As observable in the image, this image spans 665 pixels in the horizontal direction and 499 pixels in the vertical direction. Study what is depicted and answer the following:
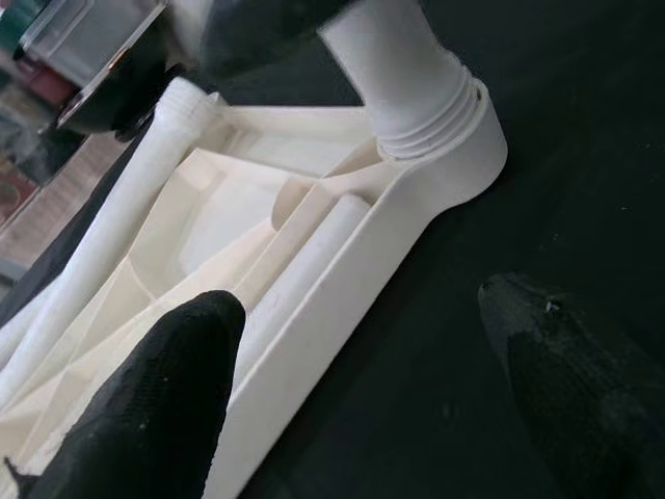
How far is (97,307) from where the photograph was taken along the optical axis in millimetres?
331

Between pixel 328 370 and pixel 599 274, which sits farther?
pixel 328 370

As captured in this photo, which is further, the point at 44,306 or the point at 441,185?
the point at 44,306

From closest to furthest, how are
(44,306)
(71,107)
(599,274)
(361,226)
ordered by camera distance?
1. (599,274)
2. (361,226)
3. (44,306)
4. (71,107)

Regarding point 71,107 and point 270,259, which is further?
point 71,107

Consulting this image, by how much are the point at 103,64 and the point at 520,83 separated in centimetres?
94.9

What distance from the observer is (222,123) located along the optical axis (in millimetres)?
405

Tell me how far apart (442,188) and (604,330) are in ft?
0.426

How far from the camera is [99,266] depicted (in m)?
0.359

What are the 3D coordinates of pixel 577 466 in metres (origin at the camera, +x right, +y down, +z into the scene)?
(0.039, 0.035, 0.067)

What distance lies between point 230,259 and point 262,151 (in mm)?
155

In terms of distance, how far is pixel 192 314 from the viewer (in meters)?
0.082

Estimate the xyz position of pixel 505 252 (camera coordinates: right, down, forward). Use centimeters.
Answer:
(7.0, 0.2, 17.3)

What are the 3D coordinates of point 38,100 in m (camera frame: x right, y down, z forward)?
(-0.799, -0.398, 1.122)

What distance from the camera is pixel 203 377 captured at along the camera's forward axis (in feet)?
0.251

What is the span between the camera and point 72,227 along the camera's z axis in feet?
2.107

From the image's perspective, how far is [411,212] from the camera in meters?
0.195

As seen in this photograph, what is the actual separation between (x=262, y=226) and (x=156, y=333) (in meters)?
0.161

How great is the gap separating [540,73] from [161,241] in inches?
12.54

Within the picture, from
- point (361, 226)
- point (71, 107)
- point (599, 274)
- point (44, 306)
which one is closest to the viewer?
point (599, 274)

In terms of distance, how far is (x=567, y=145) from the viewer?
18.0 cm

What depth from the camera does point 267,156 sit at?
1.176ft
